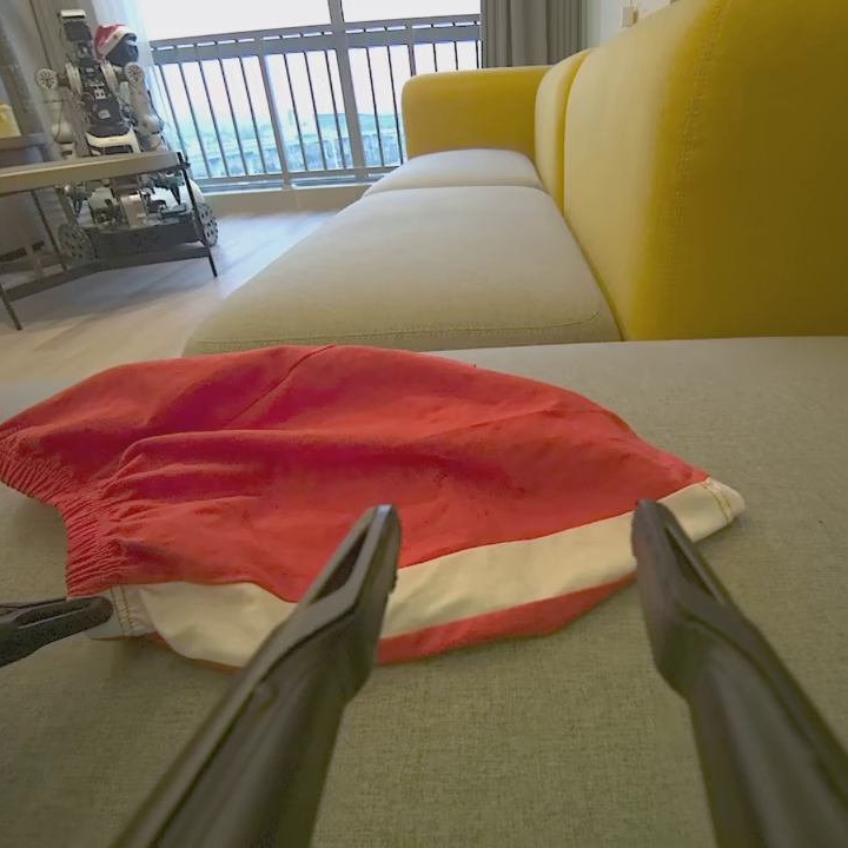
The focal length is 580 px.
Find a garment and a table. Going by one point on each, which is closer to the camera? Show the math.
Garment: pixel (340, 459), depth ~ 29.3 cm
Table: pixel (66, 172), depth ~ 186.3 cm
Comparison: 29.3 < 186.3
Closer: garment
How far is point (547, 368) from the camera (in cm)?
46.8
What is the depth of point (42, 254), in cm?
270.5
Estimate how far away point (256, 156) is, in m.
3.795
